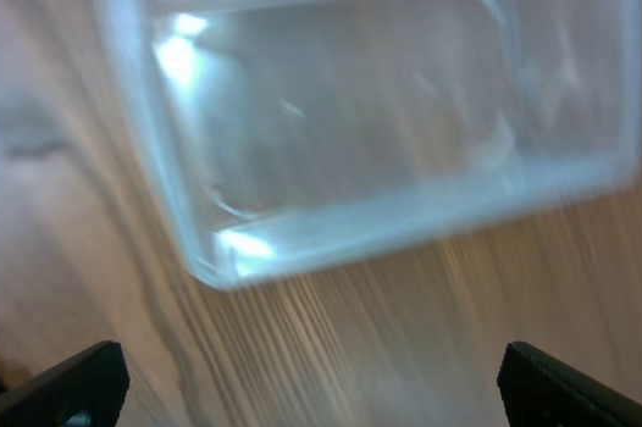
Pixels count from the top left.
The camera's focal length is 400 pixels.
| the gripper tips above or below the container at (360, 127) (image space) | Below. |
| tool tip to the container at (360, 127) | 26 cm. |
